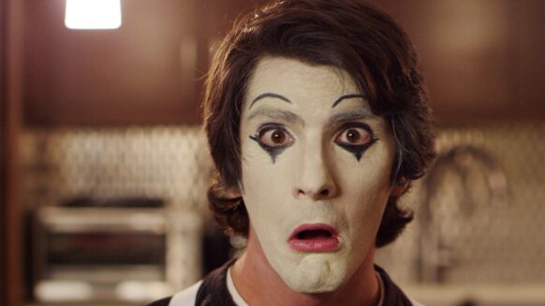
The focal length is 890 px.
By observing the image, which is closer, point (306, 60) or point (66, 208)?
point (306, 60)

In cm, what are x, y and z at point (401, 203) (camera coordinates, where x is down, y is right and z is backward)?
(8, 21, -142)

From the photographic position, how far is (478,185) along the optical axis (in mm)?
3212

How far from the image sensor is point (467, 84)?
9.55 ft

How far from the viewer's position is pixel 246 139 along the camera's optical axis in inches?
43.0

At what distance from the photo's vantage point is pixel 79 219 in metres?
2.87

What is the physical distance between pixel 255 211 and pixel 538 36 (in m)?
2.08

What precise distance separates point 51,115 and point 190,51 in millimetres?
489

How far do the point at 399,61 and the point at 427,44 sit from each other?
1.89 metres

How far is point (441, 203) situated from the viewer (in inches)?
127

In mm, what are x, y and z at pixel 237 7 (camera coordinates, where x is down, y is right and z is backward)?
(-471, -112, -2906)

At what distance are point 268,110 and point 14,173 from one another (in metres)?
1.87

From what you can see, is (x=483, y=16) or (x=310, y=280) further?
(x=483, y=16)

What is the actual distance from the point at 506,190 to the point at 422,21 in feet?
2.46

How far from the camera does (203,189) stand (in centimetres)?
326

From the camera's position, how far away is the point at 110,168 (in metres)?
3.28

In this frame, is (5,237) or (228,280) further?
(5,237)

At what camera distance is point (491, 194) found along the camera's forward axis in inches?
126

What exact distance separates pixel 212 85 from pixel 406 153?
0.27 m

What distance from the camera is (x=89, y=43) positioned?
290cm

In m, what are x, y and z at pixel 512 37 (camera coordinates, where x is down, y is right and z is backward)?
(-0.38, 0.79, -2.91)
